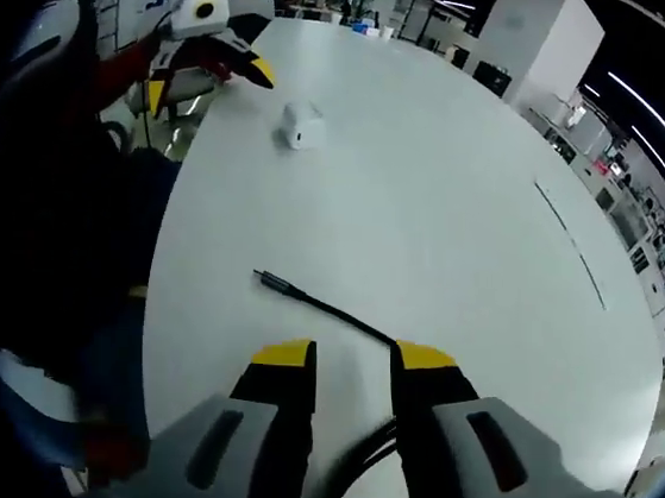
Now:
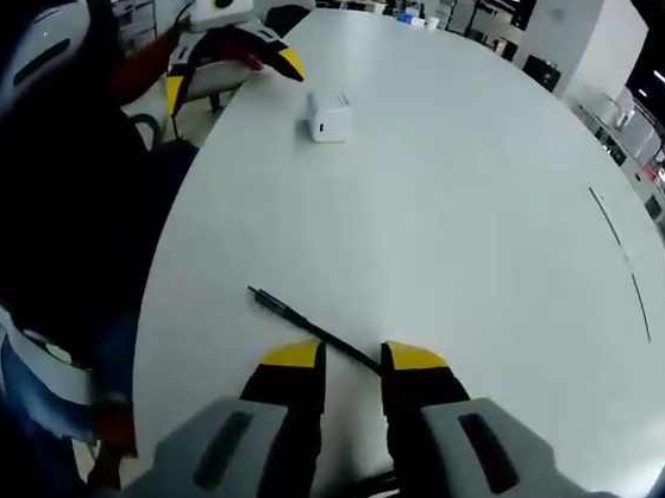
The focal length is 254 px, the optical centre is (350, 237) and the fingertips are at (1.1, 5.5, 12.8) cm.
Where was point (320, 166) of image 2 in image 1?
[298, 172]
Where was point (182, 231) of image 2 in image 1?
[177, 232]
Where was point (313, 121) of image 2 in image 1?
[291, 131]
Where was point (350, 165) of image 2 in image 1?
[324, 171]
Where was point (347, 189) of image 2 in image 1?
[325, 190]
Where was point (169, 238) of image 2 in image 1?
[165, 239]
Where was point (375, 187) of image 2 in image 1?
[348, 187]
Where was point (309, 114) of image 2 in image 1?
[287, 124]
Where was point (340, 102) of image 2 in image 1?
[314, 113]
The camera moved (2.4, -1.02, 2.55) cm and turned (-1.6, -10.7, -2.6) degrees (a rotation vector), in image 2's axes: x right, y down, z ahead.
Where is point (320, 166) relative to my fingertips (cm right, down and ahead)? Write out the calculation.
Same point in image 1: (298, 172)
Lens distortion: small
With the camera's turn undone = (298, 172) rotated by (1.6, 10.7, 2.6) degrees = (349, 164)
Disparity in x = 349 − 320 = 29 px
Pixels from centre = 349 − 350 = -1 px
Depth = (focal length × move right − pixels from centre × move ahead) / disparity = (254 × 2.4 − (-1) × 2.55) / 29 = (609.6 − (-2.55)) / 29 = 612.15 / 29 = 21.1 cm
Right of the camera ≈ -2.6 cm
Down from the camera ≈ -6.1 cm
From the fingertips = (right, down, depth) − fingertips = (-2.6, -6.1, 21.1) − (1.1, 5.5, 12.8) = (-3.7, -11.6, 8.3) cm
Would the fingertips close on that exact spot? no
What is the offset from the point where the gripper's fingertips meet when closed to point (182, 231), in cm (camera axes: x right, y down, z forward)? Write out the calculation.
Same point in image 1: (177, 232)
Lens distortion: large, but it has little effect on this depth
With the camera's turn undone = (177, 232) rotated by (1.6, 10.7, 2.6) degrees = (240, 220)
Disparity in x = 240 − 182 = 58 px
Pixels from centre = 240 − 350 = -110 px
Depth = (focal length × move right − pixels from centre × move ahead) / disparity = (254 × 2.4 − (-110) × 2.55) / 58 = (609.6 − (-280.5)) / 58 = 890.1 / 58 = 15.3 cm
Right of the camera ≈ -12.1 cm
Down from the camera ≈ -0.5 cm
From the fingertips = (right, down, depth) − fingertips = (-12.1, -0.5, 15.3) − (1.1, 5.5, 12.8) = (-13.2, -6.0, 2.5) cm
Would the fingertips close on that exact spot? no
